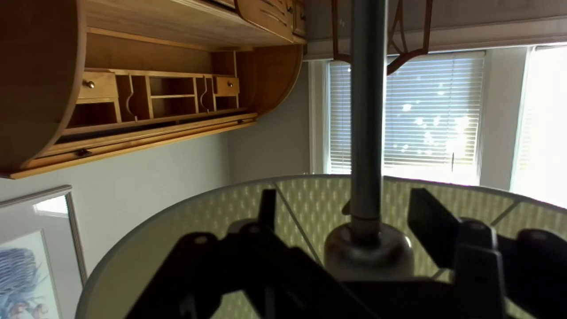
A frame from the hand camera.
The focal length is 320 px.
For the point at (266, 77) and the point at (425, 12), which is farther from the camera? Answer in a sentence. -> The point at (266, 77) is deeper.
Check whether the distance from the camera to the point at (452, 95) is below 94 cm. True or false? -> False.
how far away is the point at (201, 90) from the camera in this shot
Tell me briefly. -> About 144 cm.
